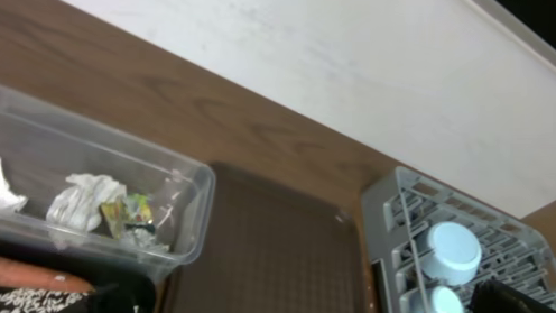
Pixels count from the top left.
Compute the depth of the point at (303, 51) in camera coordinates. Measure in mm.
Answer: 692 mm.
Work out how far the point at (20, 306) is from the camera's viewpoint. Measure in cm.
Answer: That's 35.8 cm.
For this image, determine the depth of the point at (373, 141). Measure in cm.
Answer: Somewhere near 85.1 cm.
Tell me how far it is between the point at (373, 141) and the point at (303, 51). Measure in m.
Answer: About 0.289 m, straight-line.
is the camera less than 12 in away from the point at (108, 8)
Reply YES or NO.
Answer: NO
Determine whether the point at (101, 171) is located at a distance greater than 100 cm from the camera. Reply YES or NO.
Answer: NO
